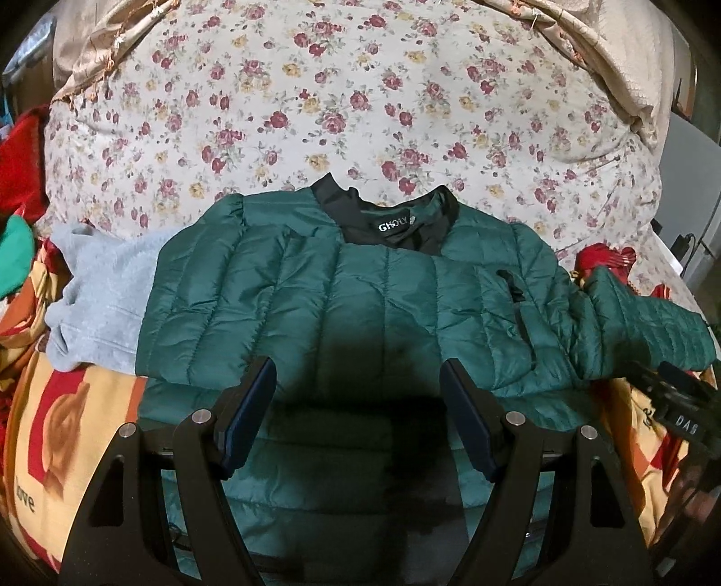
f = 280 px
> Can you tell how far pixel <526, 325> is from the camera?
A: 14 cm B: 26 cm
B
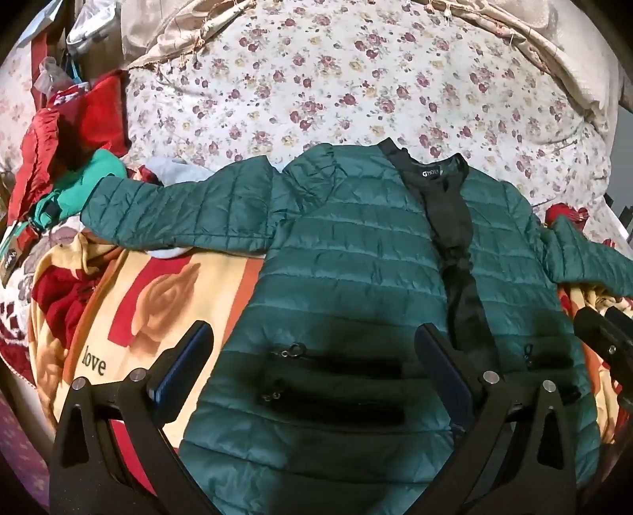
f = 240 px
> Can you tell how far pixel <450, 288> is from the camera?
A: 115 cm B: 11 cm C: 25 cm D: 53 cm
C
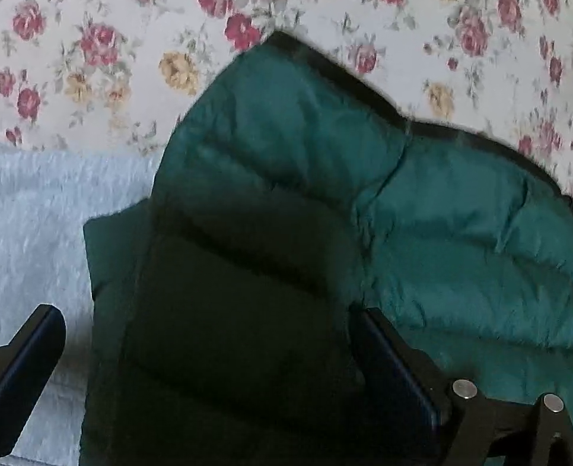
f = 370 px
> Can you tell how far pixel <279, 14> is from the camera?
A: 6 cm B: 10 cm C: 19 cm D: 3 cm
C
